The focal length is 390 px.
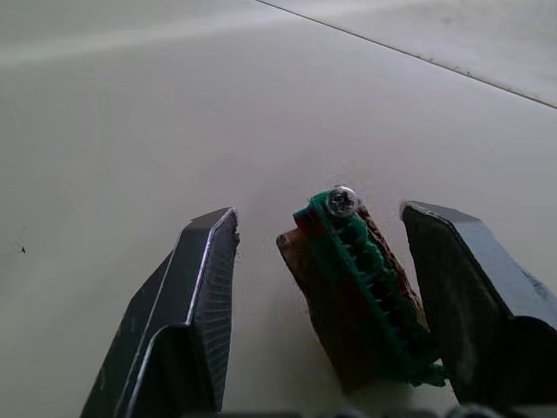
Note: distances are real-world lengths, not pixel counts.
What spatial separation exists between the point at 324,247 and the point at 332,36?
128mm

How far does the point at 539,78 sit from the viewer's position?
16.4 centimetres

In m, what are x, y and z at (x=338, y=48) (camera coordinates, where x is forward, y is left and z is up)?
(0.180, -0.028, 0.075)

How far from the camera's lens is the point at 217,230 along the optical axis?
89 mm

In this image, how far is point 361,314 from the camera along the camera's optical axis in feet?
0.315

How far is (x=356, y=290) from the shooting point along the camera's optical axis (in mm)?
96

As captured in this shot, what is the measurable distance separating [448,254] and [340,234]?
0.087 feet

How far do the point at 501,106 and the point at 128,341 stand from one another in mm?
160

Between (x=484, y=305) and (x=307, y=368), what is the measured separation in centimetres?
5.0

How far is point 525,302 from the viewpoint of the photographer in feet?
0.199

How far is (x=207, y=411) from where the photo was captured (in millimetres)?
67

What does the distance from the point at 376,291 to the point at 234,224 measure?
42 mm

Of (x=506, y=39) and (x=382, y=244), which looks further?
(x=506, y=39)

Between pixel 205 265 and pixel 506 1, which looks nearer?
pixel 205 265

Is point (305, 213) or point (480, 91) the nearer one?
point (305, 213)

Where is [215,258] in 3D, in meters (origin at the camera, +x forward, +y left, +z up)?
(0.079, 0.013, -0.010)

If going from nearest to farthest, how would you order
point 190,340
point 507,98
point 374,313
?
point 190,340
point 374,313
point 507,98

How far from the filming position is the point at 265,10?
0.658 feet

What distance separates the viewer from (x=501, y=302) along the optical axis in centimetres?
6.1

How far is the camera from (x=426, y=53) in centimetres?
17.6

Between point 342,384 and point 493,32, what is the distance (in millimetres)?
179

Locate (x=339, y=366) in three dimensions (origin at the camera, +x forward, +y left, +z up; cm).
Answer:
(9.8, -1.5, -4.0)

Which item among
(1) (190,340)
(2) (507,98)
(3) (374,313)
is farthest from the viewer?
(2) (507,98)
